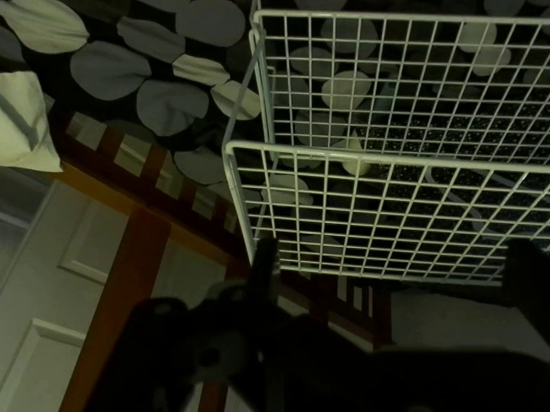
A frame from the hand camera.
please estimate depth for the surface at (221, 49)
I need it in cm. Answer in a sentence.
From the lens, the surface at (221, 49) is about 68.1 cm away.

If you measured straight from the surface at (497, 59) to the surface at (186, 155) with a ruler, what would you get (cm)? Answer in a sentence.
Measured in 3D, the distance from the surface at (497, 59) to the surface at (186, 155) is 55.5 cm.

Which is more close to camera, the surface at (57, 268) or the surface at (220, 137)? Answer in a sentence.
Of the surface at (57, 268) and the surface at (220, 137), nearest the camera position is the surface at (220, 137).

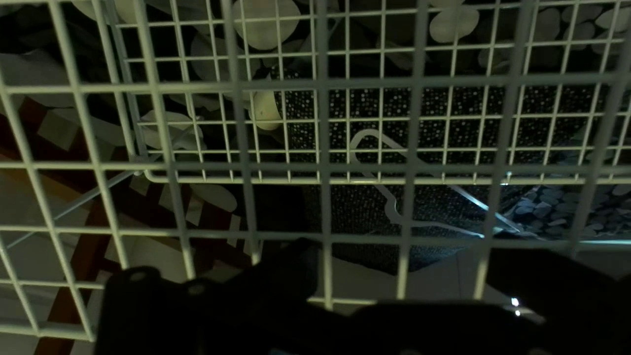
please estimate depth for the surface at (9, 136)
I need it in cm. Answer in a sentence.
From the lens, the surface at (9, 136) is about 57.0 cm away.

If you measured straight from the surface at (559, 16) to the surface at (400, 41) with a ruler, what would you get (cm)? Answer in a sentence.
Measured in 3D, the distance from the surface at (559, 16) to the surface at (400, 41) is 19.4 cm.

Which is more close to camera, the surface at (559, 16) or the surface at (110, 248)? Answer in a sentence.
Of the surface at (559, 16) and the surface at (110, 248), nearest the camera position is the surface at (559, 16).

